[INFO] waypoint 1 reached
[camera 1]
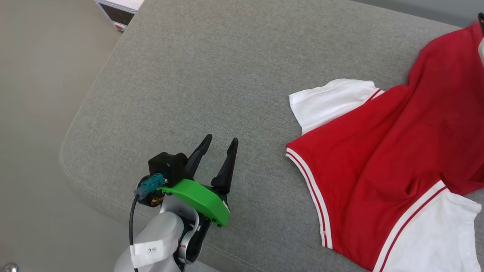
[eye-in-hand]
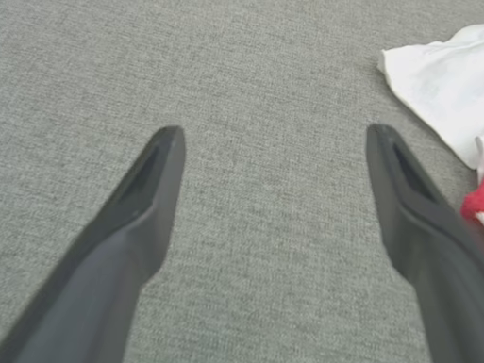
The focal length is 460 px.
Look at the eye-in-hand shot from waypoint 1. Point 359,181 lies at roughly 200 millimetres from the camera.
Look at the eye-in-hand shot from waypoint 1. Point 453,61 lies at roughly 240 millimetres from the camera.
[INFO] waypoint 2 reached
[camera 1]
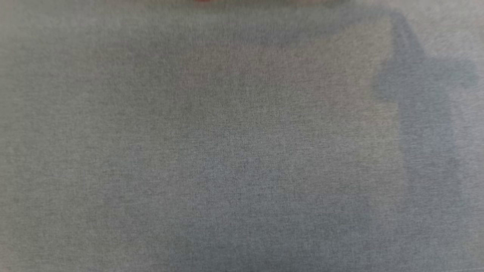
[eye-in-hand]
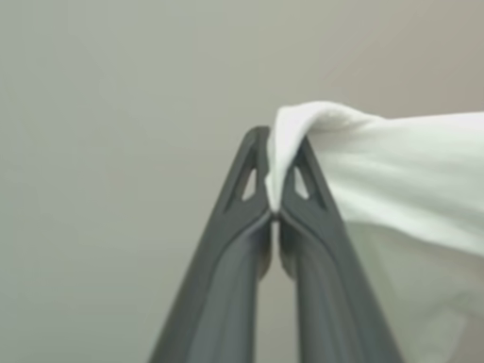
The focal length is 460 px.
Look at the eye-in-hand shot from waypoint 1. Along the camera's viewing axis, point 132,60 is 212 millimetres out.
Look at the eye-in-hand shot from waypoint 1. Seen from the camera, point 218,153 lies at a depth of 194 millimetres.
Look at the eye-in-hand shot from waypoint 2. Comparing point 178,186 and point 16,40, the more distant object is point 178,186.
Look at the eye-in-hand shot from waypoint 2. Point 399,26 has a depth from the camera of 368 millimetres.
